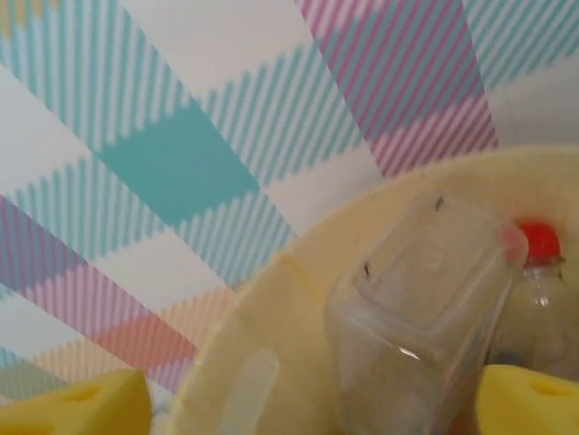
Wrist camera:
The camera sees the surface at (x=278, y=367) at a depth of 26.3 centimetres.
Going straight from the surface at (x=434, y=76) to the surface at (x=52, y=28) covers 23.5 centimetres.
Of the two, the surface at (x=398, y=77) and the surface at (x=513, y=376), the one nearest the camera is the surface at (x=513, y=376).
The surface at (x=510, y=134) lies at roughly 34.1 centimetres from the camera.
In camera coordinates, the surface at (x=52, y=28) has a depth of 27.6 centimetres.
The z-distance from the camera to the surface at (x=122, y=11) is 27.1 centimetres.
